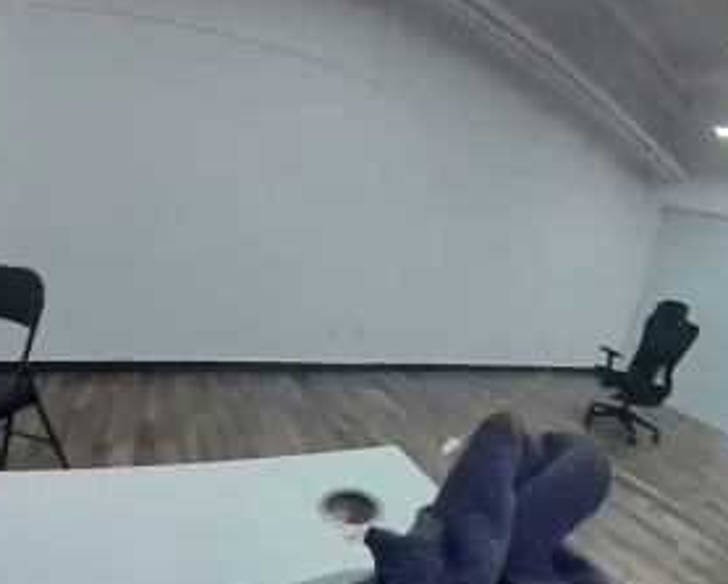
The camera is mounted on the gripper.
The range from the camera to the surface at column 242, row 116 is 2.48 meters.
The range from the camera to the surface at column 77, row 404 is 1.93 meters.
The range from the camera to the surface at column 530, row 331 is 3.67 meters.
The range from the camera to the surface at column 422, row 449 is 1.95 meters.
